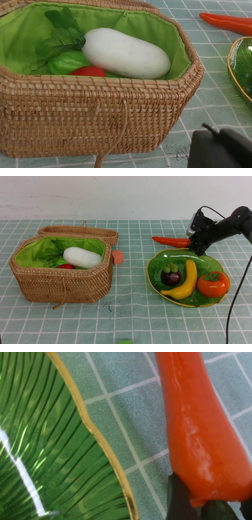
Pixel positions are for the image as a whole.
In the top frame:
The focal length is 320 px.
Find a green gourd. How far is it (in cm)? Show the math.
Location: (66, 62)
Opposite edges: (49, 69), (84, 56)
Apparent size = √((84 − 49)² + (69 − 56)²) = 37 px
Actual size ≈ 4.9 cm
Distance = focal length × actual size / apparent size = 320 × 4.9 / 37 = 42.4 cm
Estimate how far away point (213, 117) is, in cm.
51.7
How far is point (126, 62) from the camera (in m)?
0.413
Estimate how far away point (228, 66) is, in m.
0.551
